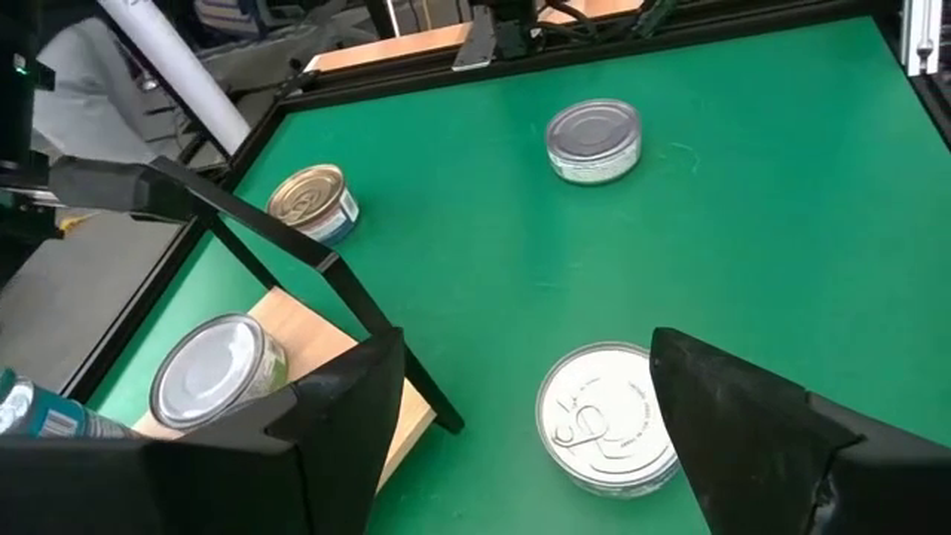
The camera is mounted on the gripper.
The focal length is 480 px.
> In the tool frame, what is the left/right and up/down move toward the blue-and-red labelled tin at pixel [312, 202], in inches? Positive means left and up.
(6.9, -1.7)
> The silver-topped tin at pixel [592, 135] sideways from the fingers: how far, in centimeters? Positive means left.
-8.9
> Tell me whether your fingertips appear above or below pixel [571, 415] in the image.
above
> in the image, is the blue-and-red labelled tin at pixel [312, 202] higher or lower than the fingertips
higher
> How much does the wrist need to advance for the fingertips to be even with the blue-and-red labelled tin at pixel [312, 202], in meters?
0.368
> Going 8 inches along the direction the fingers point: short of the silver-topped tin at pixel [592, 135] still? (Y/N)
Y
